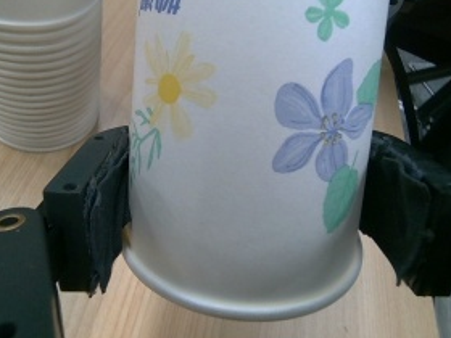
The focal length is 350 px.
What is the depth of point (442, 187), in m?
0.069
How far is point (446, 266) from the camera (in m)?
0.071
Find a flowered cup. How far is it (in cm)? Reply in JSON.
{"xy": [260, 32], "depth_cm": 6.5}
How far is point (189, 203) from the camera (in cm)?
7.5
